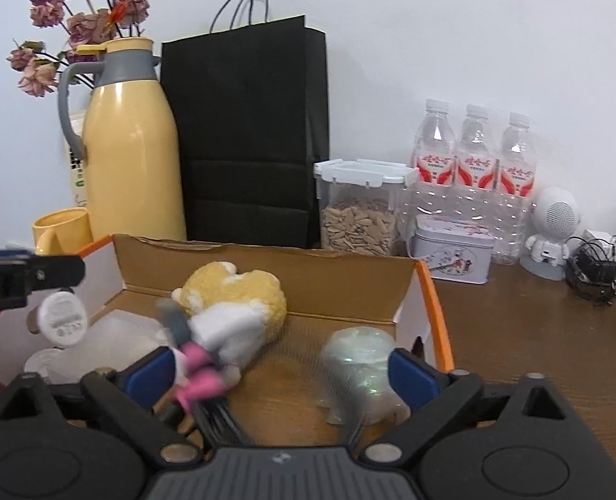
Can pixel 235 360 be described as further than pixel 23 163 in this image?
No

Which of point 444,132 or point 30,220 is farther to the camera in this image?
point 30,220

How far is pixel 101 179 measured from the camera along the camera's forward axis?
1.225ft

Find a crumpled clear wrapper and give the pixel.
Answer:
[357,366]

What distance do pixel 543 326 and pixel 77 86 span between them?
992mm

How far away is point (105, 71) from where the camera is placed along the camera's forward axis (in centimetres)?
34.4

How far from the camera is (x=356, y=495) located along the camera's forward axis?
0.145 ft

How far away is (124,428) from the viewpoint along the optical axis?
57 mm

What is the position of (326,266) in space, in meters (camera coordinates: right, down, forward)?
(0.016, 0.015, 0.308)

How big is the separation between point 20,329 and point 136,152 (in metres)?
0.25

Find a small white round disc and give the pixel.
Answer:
(62, 317)

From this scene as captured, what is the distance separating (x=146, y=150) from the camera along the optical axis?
38.3 centimetres

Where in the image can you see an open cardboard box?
(266, 264)

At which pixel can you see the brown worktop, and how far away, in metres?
[540, 329], 0.312 metres

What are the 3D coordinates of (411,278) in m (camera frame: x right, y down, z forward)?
(0.091, 0.024, 0.298)

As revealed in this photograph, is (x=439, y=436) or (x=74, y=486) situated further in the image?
(x=439, y=436)

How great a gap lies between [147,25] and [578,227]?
0.85 meters

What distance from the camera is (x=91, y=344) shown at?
8.36 inches

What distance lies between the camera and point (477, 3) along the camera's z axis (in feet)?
1.25

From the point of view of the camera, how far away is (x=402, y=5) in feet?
1.38

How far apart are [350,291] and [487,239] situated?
207 millimetres

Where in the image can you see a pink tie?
(198, 378)
